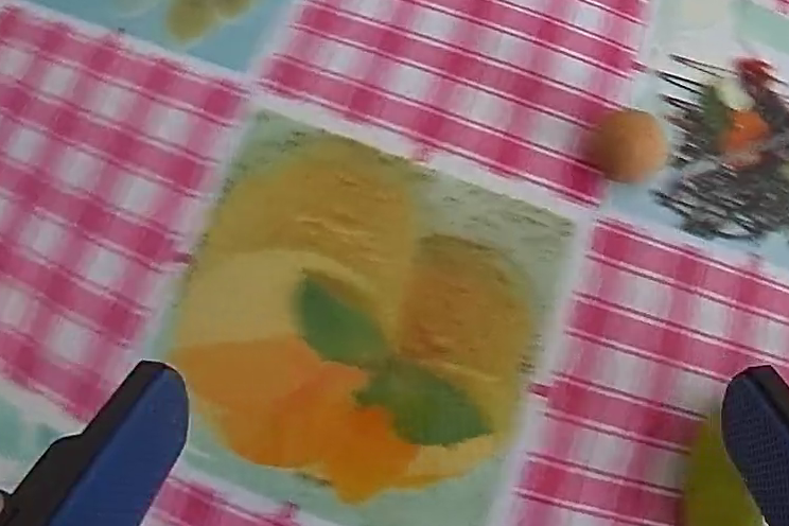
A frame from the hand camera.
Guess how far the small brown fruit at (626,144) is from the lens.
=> 20.5 cm
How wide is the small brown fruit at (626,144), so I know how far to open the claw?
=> 2.7 cm
